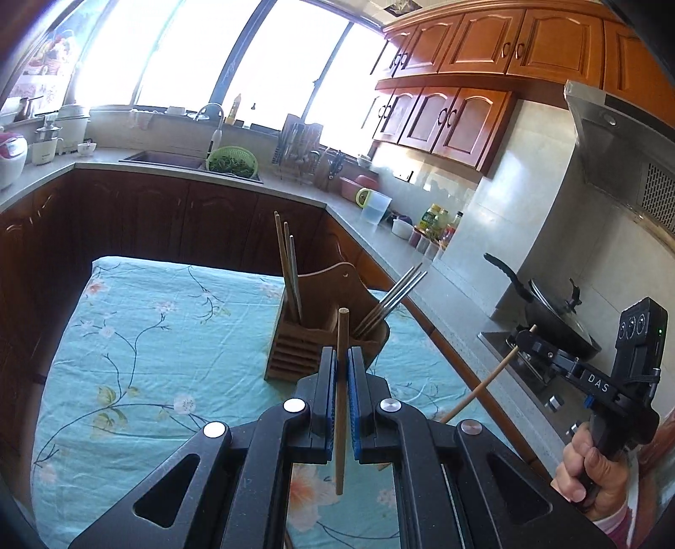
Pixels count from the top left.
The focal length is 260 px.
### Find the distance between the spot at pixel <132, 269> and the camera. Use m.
Depth: 0.438 m.

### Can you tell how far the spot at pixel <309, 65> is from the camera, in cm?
Estimated at 151.9 cm.

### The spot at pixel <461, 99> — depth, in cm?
I'd say 99.7 cm.

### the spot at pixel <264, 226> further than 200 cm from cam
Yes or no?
No

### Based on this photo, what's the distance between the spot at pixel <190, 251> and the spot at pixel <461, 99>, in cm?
Around 158.8 cm, point to point.

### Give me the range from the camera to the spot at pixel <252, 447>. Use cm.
6.0 cm from the camera.

